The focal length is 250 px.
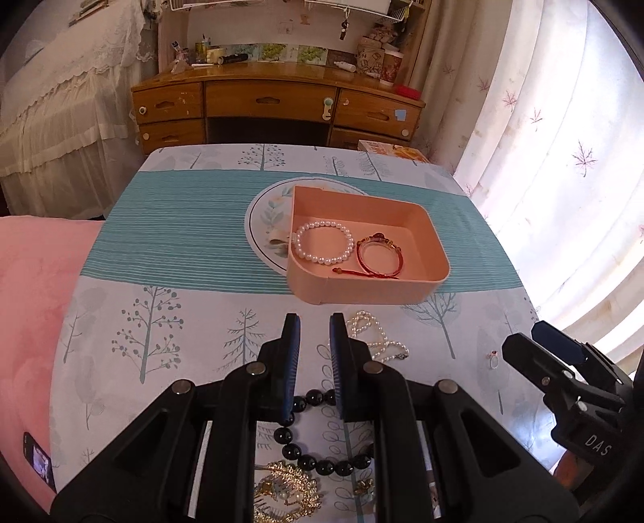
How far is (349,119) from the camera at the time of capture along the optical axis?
844 millimetres

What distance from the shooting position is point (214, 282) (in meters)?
0.247

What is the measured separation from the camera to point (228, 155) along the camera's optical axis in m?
0.414

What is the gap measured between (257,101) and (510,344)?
38.03 inches

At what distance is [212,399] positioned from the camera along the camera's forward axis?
0.065 meters

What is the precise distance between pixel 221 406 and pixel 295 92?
93.9cm

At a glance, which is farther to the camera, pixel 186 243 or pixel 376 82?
pixel 376 82

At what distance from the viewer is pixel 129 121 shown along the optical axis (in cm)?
75.3

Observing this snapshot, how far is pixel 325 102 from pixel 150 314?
872 mm

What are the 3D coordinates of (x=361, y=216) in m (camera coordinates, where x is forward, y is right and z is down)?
(0.327, 0.061, -0.049)

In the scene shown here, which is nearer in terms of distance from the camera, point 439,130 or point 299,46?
point 439,130

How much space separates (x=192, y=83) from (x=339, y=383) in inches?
40.04

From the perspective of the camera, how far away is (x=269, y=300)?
24.3 centimetres

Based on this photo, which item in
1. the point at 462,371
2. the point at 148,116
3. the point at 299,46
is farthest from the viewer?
the point at 299,46

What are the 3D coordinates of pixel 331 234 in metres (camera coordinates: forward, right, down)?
(0.313, 0.020, -0.023)

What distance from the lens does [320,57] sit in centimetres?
104.4

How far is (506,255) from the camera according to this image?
350mm

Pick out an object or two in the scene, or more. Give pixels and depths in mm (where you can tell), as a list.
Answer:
- gold ornate brooch [288, 497]
- red cord bracelet [378, 260]
- wooden desk [278, 105]: 793 mm
- pink box [362, 288]: 230 mm
- printed round plate motif [266, 217]: 319 mm
- small ring [492, 359]
